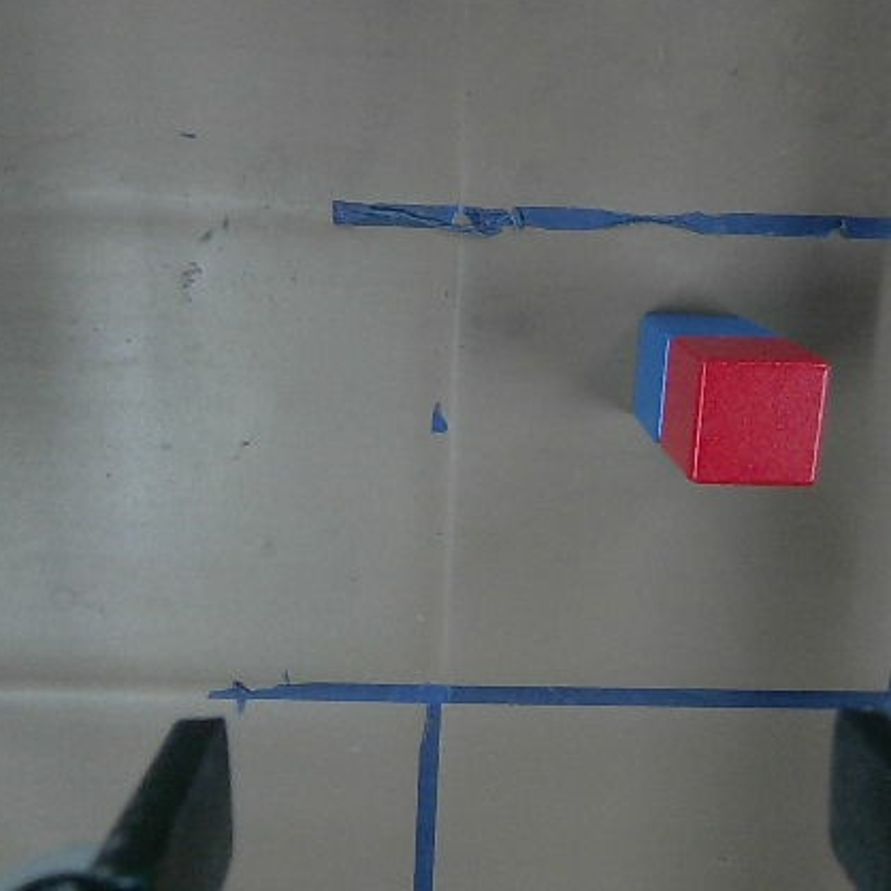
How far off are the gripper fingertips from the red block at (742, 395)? approx. 232 millimetres
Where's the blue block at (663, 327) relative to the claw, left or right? right
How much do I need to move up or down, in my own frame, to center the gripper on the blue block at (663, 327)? 50 millimetres up
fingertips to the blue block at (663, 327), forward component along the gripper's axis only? approx. 279 millimetres
